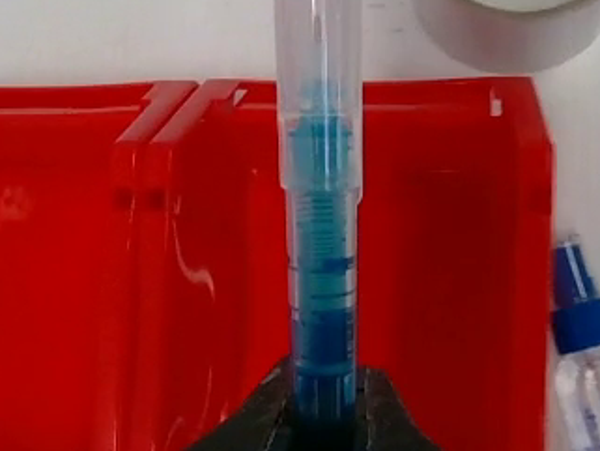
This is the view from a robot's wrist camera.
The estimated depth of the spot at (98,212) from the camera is 0.31 m.
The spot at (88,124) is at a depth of 0.27 m.
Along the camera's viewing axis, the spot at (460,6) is 0.26 m out.
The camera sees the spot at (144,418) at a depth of 0.22 m.
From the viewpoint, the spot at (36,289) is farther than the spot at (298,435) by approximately 0.20 m.
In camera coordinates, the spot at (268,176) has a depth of 0.30 m.
